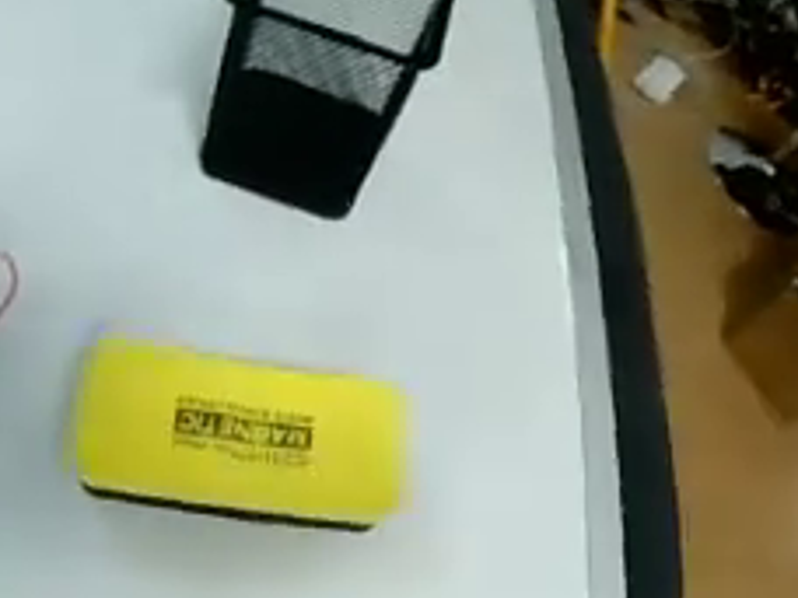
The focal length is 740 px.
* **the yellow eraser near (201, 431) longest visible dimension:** 0.110 m
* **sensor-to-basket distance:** 0.235 m
